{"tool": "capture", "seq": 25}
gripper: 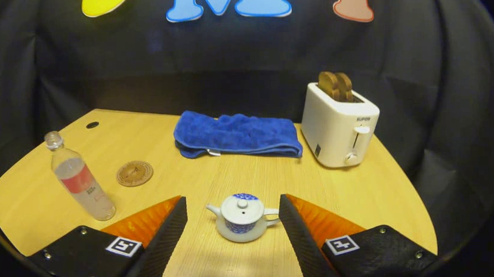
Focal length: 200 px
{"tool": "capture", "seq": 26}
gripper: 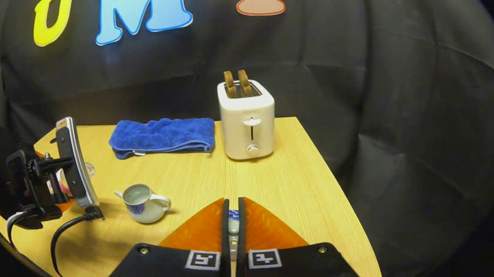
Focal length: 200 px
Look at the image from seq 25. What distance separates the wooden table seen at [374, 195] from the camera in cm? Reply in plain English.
The depth at the wooden table seen at [374, 195] is 31.7 centimetres.
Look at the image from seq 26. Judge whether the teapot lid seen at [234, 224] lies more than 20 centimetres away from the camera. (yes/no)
no
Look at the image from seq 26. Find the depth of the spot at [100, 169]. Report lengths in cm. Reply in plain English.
From the lens, the spot at [100, 169] is about 41.6 centimetres away.
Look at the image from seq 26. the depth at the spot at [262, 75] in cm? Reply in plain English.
The camera sees the spot at [262, 75] at a depth of 59.2 centimetres.
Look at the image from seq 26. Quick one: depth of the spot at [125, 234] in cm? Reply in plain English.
Seen from the camera, the spot at [125, 234] lies at a depth of 25.9 centimetres.
